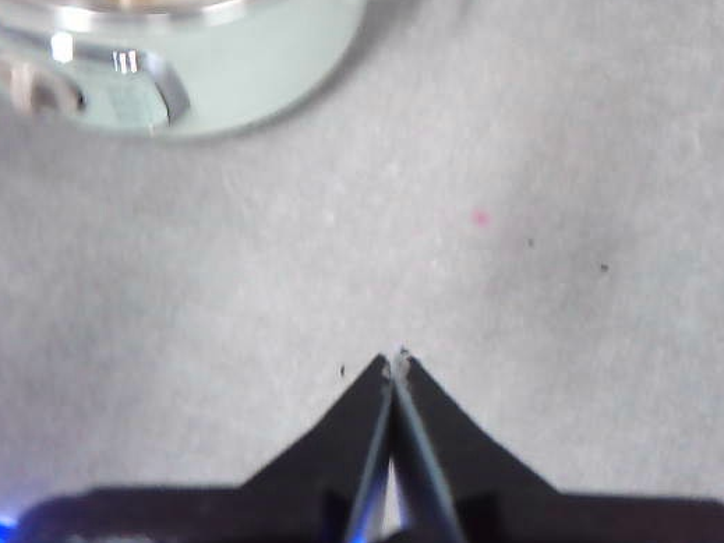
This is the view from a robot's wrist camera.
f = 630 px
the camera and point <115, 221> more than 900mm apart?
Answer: no
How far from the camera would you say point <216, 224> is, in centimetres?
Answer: 38.8cm
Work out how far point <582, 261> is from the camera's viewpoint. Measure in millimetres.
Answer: 412mm
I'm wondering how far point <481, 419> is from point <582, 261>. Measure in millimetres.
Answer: 125mm
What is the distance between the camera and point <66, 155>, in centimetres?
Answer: 38.5cm
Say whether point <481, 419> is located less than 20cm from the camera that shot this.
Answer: no
